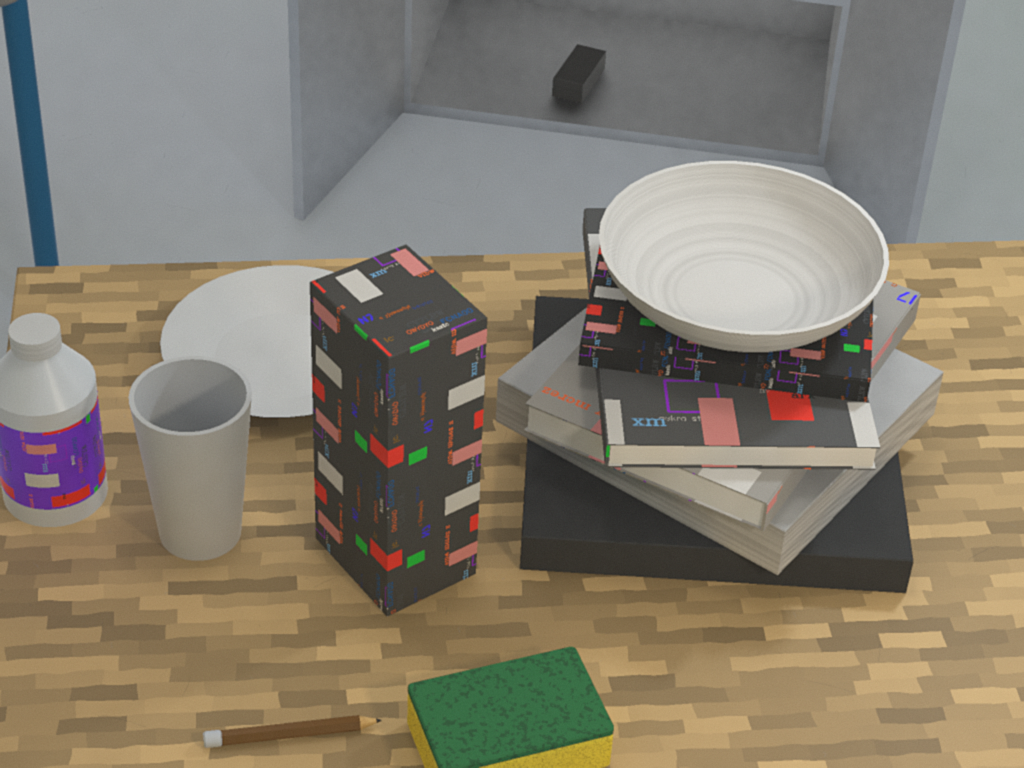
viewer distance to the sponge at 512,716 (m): 1.2
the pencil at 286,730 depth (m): 1.2
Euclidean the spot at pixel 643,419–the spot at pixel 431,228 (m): 1.4
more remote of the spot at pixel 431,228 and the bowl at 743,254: spot at pixel 431,228
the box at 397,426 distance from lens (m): 1.2
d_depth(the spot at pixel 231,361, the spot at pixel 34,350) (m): 0.2
